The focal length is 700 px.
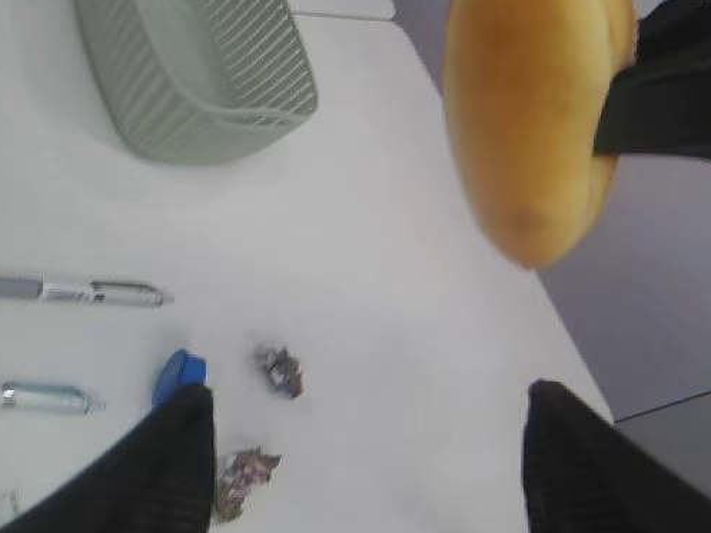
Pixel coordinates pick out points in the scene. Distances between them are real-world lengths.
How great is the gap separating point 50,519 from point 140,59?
45.9 cm

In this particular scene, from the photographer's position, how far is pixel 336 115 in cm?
74.7

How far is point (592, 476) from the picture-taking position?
9.1 centimetres

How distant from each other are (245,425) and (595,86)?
1.227ft

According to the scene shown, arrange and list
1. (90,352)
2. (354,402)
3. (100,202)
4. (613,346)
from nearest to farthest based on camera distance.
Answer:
(90,352), (100,202), (354,402), (613,346)

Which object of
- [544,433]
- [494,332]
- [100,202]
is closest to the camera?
[544,433]

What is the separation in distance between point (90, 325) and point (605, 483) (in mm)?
428

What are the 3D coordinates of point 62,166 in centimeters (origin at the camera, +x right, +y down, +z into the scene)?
(-20.7, -7.1, 49.8)

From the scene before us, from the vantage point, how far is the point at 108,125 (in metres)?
0.540

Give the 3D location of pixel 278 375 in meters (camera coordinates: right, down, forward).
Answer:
(-0.059, 0.083, 0.540)

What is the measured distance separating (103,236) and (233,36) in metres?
0.245

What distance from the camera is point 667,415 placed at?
3.414ft

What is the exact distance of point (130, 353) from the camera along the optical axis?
18.68 inches

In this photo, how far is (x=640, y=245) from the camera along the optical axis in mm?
982

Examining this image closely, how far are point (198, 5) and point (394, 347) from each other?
1.201ft

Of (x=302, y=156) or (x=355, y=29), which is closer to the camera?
(x=302, y=156)

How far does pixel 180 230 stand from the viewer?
0.546 m

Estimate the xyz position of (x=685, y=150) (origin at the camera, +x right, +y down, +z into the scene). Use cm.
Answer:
(11.4, -4.0, 24.3)

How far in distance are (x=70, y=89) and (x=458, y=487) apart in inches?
18.25

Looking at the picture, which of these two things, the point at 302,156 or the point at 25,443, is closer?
the point at 25,443

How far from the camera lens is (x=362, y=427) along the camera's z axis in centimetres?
58.7

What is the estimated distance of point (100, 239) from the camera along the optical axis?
495mm

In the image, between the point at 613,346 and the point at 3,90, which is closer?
the point at 3,90
